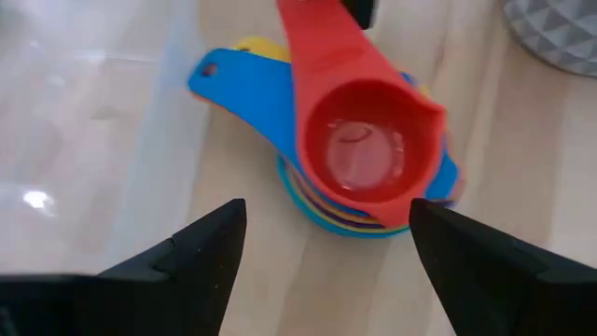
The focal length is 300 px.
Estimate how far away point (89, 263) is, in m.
0.182
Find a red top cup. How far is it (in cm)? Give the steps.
Position in the image: (369, 125)
Edges: (355, 22), (383, 223)
Apparent size = √((383 − 355)² + (223 − 22)²) = 203 px
Actual size ≈ 10.0 cm
Depth = focal length × actual size / apparent size = 300 × 10.0 / 203 = 14.8 cm
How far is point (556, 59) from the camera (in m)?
0.215
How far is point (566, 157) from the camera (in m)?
0.201
